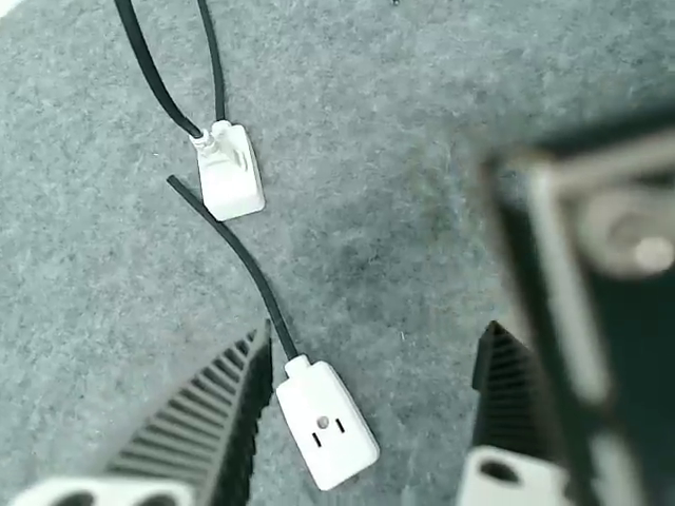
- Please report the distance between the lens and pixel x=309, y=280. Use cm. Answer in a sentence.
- Looking through the camera, pixel x=309, y=280 is about 23.4 cm away.
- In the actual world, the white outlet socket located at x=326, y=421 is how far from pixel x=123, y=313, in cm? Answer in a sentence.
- The distance from the white outlet socket located at x=326, y=421 to pixel x=123, y=313 is 12.6 cm.
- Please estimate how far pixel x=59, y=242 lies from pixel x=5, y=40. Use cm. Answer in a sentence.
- Pixel x=5, y=40 lies at a distance from pixel x=59, y=242 of about 16.1 cm.
